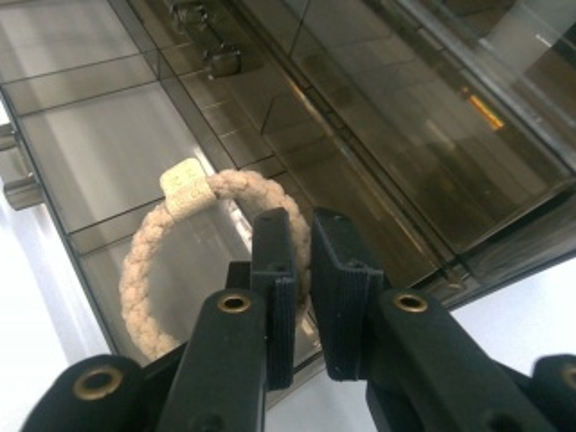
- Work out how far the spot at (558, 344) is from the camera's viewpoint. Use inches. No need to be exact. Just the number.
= 7
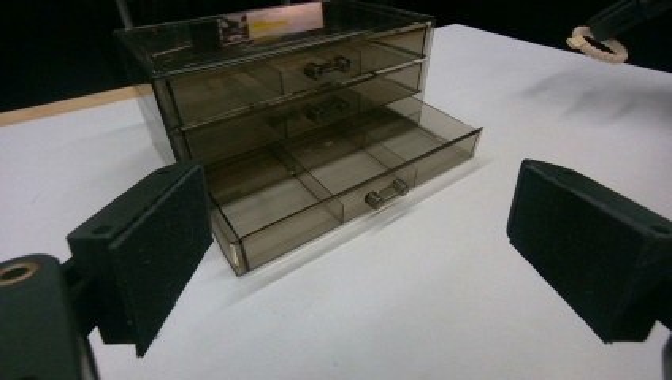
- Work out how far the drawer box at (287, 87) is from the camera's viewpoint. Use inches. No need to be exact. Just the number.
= 10
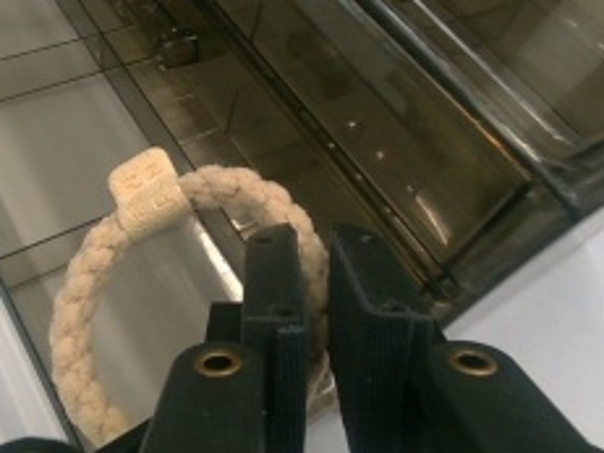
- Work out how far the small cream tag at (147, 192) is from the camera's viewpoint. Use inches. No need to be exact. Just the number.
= 4
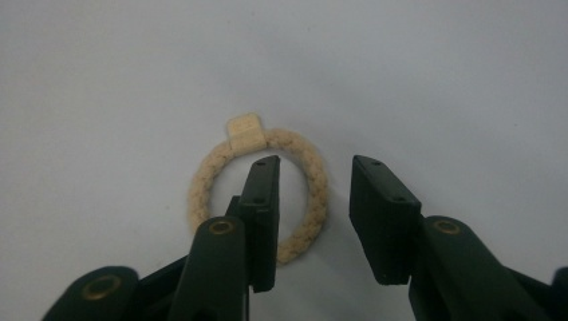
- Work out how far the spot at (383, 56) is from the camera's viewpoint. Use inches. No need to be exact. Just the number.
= 5
